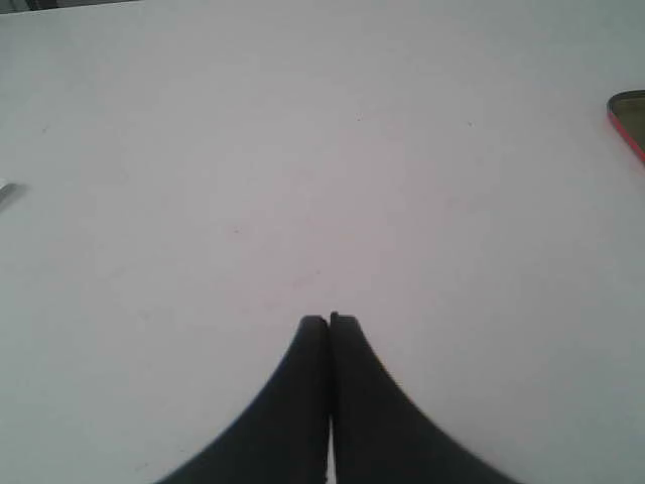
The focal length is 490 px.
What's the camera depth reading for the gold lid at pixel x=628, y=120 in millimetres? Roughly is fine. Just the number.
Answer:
370
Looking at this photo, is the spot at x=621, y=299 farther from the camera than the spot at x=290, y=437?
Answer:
yes
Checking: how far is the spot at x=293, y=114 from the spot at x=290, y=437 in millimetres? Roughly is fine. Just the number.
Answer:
376
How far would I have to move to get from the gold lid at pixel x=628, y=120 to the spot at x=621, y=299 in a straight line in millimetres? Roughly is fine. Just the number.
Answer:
174
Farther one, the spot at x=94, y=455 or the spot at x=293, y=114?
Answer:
spot at x=293, y=114
